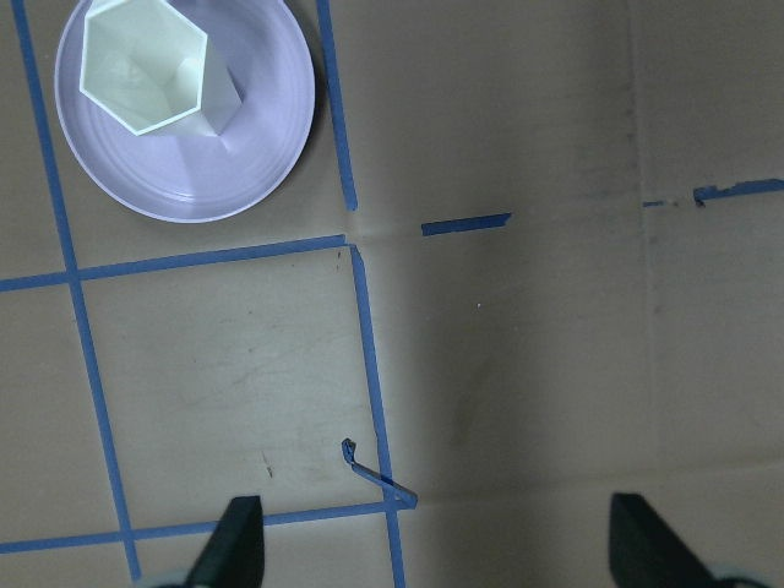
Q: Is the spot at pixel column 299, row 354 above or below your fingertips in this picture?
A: above
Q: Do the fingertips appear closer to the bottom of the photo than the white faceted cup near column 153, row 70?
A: yes
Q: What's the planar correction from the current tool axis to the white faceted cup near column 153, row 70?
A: 19.9 cm to the left and 20.2 cm up
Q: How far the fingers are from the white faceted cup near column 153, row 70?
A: 41.2 cm
